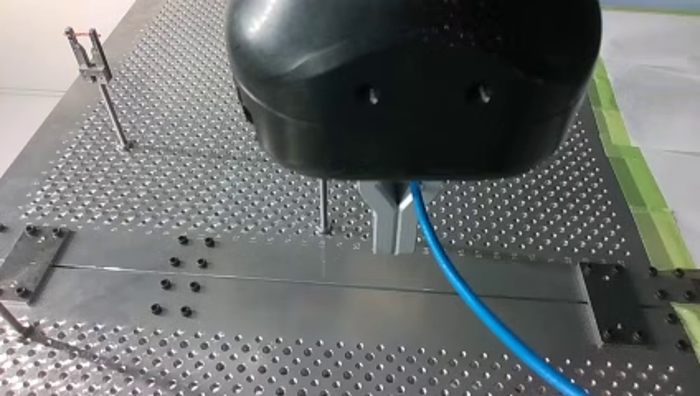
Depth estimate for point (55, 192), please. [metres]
0.620 m

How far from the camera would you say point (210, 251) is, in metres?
0.565 m

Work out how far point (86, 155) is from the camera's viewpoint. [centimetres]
66.6 cm

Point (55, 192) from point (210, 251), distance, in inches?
8.8 in

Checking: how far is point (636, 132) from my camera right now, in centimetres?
73.4 cm

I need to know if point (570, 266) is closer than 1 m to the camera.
yes

